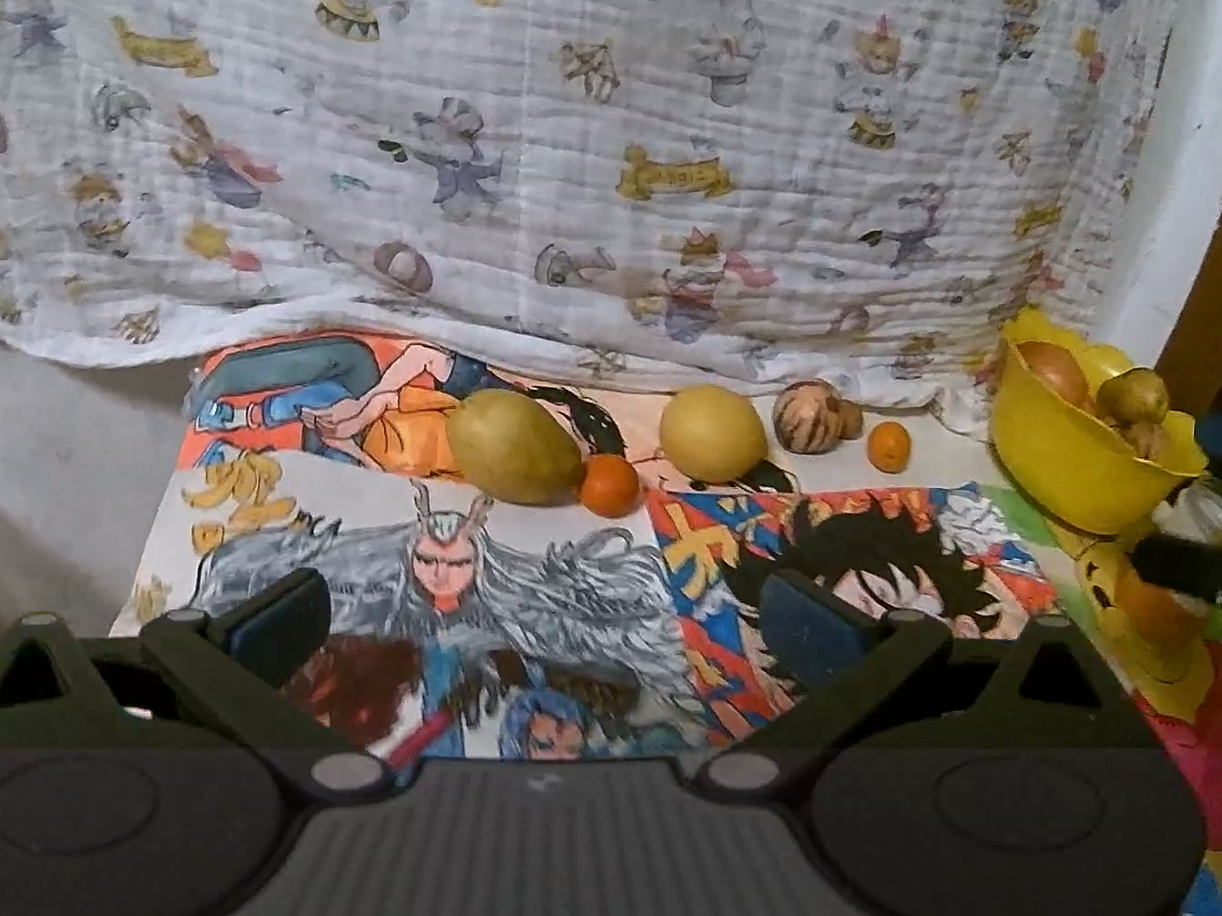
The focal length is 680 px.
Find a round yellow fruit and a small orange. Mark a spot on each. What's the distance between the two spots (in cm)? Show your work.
Round yellow fruit: at (712, 434), depth ≈ 37.2 cm
Small orange: at (611, 485), depth ≈ 34.9 cm
Offset across the image ≈ 6.5 cm
Depth offset = 37.2 − 34.9 = 2.3 cm
Distance = √(offset across the image² + depth offset²) = √(6.5² + 2.3²) = 6.9 cm
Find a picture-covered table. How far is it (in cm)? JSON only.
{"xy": [375, 508], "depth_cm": 32.9}
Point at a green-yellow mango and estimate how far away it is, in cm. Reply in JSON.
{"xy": [514, 448], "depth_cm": 33.0}
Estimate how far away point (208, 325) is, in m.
0.397
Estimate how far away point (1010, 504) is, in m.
0.417
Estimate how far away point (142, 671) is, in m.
0.078
